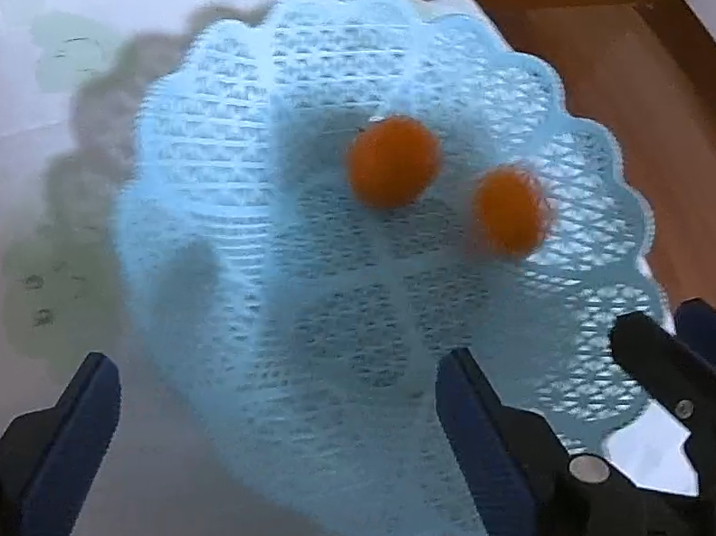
From the image, the width of the orange at 391,158 is estimated at 40 millimeters.
The estimated depth of the light-blue lattice basket from the camera is 210 millimeters.
The distance from the light-blue lattice basket at 300,317 to the orange at 391,158 is 71 millimeters.
